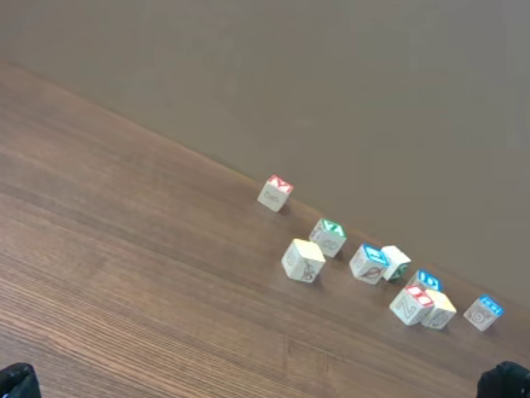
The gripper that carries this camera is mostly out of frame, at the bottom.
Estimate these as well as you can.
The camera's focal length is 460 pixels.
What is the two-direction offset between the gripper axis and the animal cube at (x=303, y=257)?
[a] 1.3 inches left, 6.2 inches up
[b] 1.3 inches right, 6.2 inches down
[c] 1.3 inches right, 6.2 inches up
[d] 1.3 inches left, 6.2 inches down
b
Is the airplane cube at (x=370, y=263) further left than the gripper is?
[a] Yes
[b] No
b
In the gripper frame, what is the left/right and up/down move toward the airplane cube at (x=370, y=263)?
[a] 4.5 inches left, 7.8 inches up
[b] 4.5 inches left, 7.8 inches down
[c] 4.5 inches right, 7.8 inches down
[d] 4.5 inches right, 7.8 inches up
c
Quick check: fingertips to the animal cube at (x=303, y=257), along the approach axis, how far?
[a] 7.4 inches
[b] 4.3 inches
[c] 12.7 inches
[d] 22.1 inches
c
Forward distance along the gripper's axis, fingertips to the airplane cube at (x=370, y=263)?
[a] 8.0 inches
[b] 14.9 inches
b
